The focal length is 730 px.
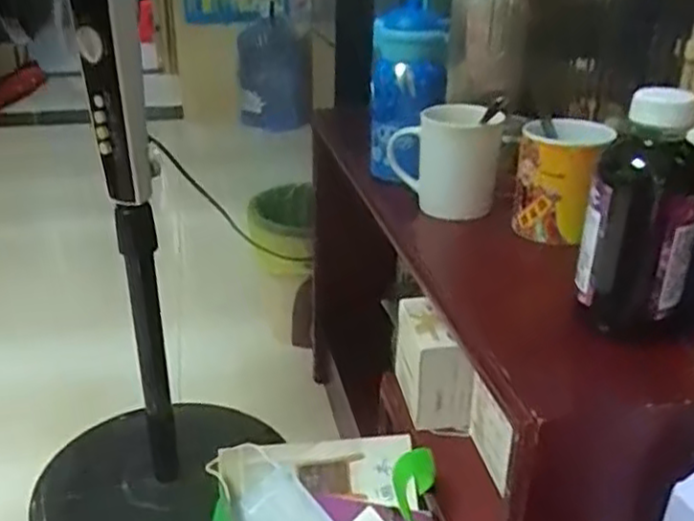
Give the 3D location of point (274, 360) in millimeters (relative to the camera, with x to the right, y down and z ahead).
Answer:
(-150, 205, 1495)

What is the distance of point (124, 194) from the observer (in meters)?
0.87

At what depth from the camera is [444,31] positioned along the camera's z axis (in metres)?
0.79

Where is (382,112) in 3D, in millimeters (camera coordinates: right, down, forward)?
(39, -165, 819)

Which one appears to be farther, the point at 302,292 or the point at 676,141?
the point at 302,292

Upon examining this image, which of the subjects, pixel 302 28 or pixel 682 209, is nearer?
pixel 682 209

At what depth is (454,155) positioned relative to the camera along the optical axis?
712 mm

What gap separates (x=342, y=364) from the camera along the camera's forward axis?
5.077 ft

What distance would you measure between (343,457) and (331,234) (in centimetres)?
70.5

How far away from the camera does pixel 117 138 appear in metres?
0.82

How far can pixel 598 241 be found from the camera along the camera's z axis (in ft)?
1.72

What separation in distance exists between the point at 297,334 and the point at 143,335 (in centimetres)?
44.8

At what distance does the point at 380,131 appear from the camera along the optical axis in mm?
820

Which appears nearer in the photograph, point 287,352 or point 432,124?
point 432,124

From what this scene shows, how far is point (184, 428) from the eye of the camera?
1.25 meters

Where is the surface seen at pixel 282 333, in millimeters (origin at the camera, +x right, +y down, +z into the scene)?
(-133, 152, 1511)

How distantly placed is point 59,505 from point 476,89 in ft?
2.74

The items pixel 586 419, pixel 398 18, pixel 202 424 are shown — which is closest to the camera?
pixel 586 419

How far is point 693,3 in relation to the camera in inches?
23.02

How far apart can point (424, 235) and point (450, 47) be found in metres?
0.21

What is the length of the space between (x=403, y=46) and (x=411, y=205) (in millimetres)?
174

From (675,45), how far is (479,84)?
27.1cm

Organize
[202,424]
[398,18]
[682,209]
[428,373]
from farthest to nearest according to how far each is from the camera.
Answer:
1. [202,424]
2. [398,18]
3. [428,373]
4. [682,209]
